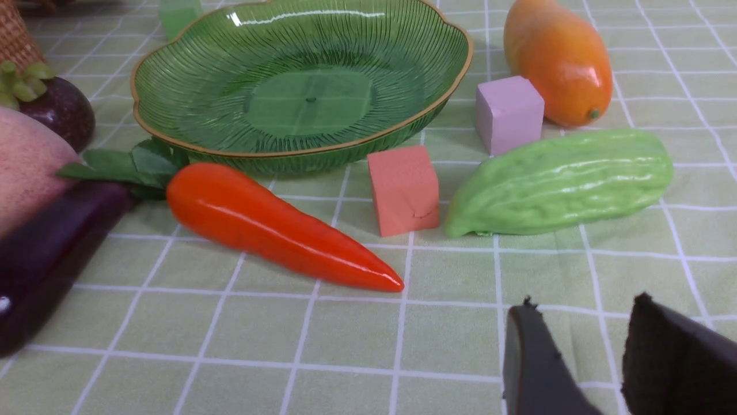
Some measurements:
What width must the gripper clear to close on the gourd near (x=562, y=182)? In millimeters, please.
48mm
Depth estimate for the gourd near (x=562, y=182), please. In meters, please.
0.269m
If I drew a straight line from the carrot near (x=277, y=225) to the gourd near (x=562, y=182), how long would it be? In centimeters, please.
15.1cm
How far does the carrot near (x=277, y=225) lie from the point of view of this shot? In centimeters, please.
28.2cm
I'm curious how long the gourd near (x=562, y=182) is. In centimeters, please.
12.1cm
